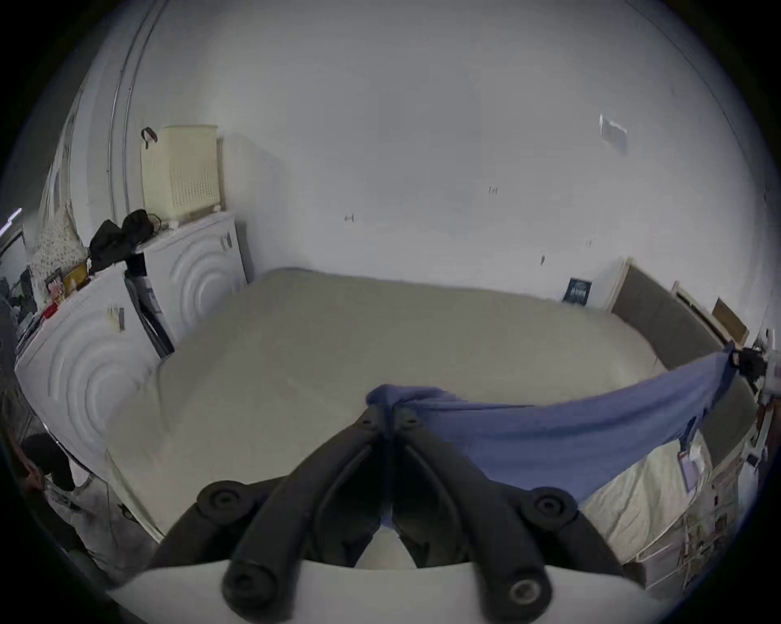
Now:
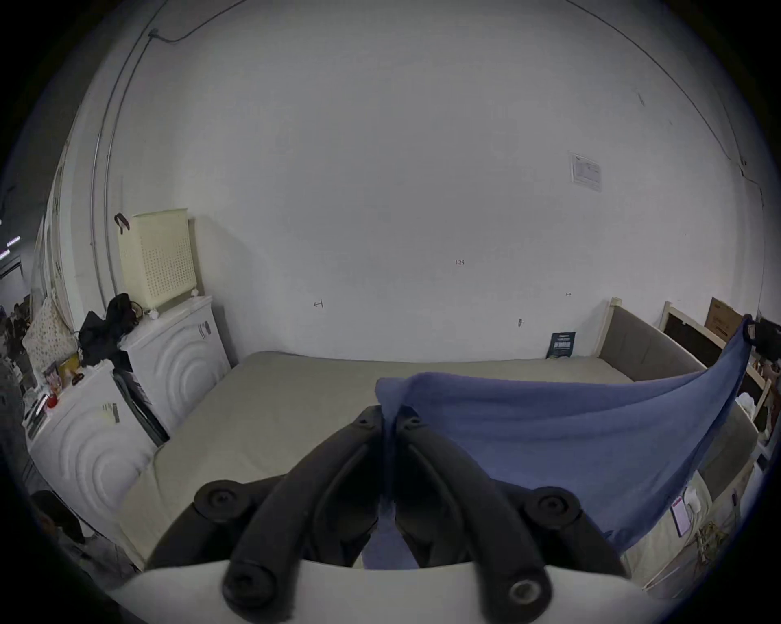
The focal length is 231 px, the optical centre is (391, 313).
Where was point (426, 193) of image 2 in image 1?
[467, 123]
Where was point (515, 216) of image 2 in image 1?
[546, 158]
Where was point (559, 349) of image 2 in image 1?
[575, 296]
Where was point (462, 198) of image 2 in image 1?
[500, 133]
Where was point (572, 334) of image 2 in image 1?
[589, 284]
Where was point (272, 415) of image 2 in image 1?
[296, 317]
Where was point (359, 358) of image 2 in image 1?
[384, 277]
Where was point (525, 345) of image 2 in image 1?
[545, 283]
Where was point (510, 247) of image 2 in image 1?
[540, 185]
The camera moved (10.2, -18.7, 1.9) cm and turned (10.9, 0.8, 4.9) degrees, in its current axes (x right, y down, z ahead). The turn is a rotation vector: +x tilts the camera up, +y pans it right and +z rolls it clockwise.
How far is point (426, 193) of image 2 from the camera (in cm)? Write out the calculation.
Same point in image 1: (467, 123)
Lens distortion: too large to triangulate
Depth: about 84.0 cm
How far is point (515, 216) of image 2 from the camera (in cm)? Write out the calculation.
Same point in image 1: (546, 158)
Lens distortion: too large to triangulate
Depth: about 83.8 cm
